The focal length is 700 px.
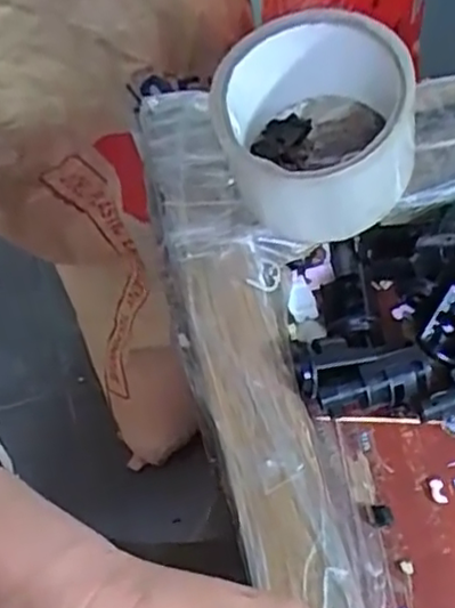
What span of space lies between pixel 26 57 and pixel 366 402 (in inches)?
17.30

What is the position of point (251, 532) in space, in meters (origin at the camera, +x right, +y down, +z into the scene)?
(0.010, 0.099, 0.291)

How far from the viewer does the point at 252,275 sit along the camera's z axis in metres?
0.353

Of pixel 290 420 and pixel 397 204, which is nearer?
pixel 290 420

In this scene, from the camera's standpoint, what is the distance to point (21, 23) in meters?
0.586

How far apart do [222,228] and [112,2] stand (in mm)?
323

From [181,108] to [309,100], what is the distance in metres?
0.066

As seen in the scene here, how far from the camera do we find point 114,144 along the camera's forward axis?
79.4cm

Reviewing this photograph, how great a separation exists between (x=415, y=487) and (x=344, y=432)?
0.042 meters

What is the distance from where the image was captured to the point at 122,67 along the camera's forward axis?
681 mm

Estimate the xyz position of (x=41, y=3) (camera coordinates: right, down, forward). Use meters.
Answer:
(-0.129, -0.204, 0.575)

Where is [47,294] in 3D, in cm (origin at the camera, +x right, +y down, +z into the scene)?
(-31.1, -0.4, 129.2)

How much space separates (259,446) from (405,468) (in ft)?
0.232

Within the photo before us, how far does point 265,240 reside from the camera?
364 millimetres

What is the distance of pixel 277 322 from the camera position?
0.345 meters

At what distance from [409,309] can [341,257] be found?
4.4 centimetres

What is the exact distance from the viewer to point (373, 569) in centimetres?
29.5

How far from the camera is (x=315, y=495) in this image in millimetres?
298

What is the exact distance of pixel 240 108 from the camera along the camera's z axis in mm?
379
